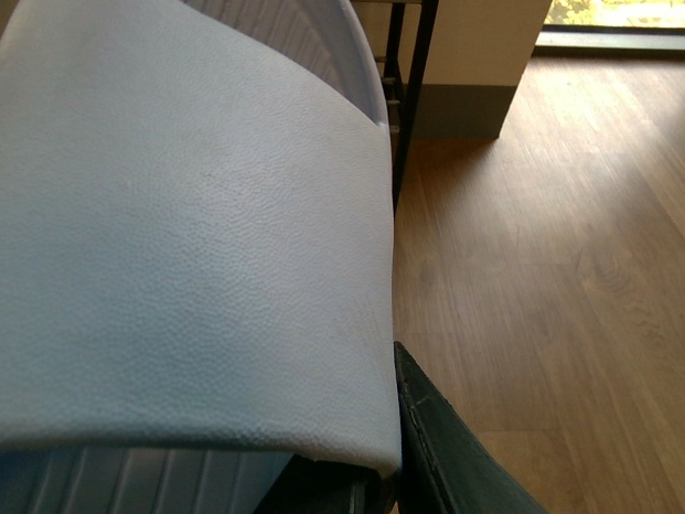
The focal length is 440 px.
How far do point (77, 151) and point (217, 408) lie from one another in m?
0.039

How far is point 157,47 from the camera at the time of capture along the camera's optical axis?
0.218 ft

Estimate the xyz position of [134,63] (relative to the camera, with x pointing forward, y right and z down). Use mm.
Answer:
(65, -31, -29)

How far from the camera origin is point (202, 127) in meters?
0.063

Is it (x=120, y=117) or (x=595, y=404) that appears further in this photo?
(x=595, y=404)

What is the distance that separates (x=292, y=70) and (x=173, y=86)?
0.020 meters

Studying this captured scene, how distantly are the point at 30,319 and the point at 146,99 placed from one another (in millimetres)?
33

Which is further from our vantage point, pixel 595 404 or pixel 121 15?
pixel 595 404

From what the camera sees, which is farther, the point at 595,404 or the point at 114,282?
the point at 595,404

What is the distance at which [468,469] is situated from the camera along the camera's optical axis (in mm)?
63

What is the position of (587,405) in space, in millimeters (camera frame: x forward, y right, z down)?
(576, 324, 197)

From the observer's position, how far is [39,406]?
0.173 feet

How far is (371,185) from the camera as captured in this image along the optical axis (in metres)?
0.082

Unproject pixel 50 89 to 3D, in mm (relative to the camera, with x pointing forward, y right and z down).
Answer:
(63, -43, -24)

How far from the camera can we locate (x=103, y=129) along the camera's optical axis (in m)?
0.060

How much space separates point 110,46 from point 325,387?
0.060 meters

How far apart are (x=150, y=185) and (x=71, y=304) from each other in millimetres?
18

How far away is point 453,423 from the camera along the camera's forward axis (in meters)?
0.071

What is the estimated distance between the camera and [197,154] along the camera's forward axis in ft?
0.200

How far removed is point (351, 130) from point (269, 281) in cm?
3.6

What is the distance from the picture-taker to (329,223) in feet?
0.227
